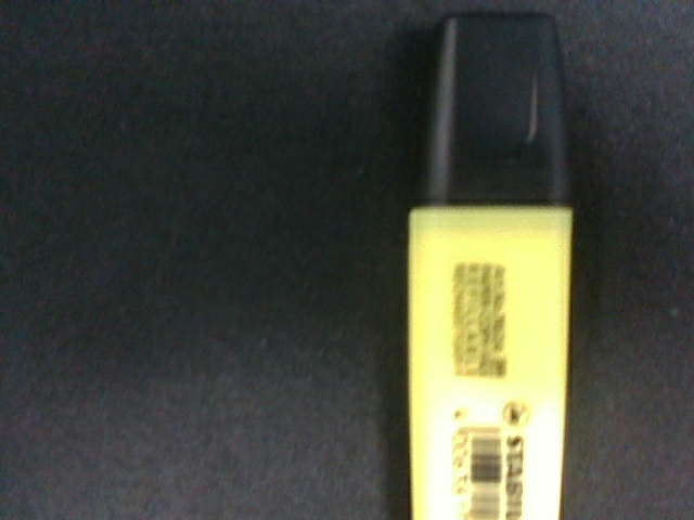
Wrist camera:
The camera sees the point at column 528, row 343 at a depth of 4.2 inches.
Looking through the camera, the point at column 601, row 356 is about 4.7 inches away.
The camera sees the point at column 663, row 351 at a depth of 4.7 inches.
